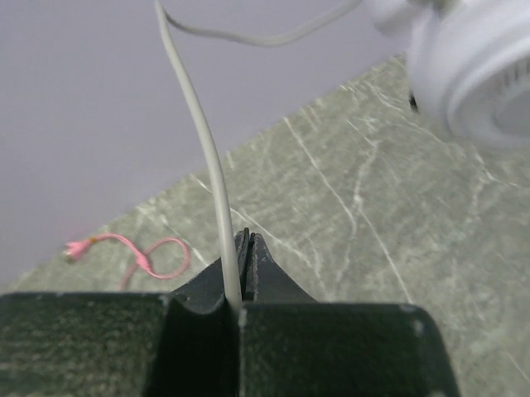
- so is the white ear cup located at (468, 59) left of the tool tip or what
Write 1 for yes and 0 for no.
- 0
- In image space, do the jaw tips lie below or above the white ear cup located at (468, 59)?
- Below.
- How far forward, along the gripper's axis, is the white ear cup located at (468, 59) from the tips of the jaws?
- Roughly 24mm.
